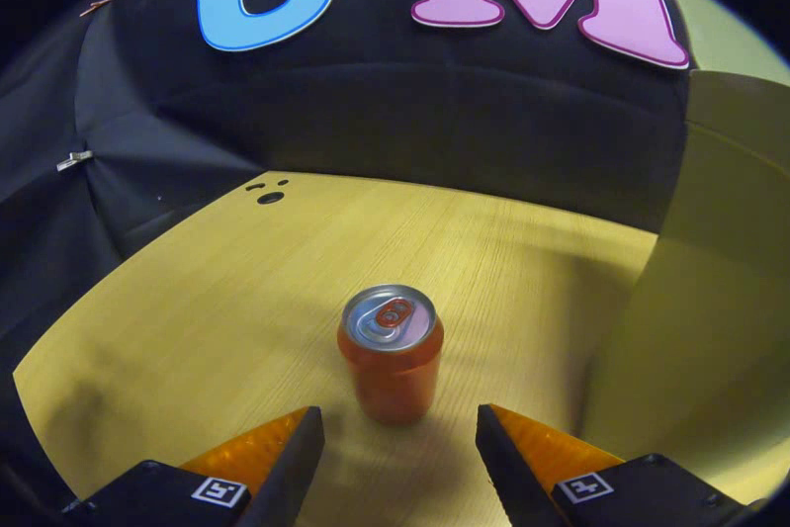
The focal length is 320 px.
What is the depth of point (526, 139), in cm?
38.5
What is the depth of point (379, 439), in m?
0.215
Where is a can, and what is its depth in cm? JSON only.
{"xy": [391, 353], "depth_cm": 16.3}
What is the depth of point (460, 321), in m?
0.311
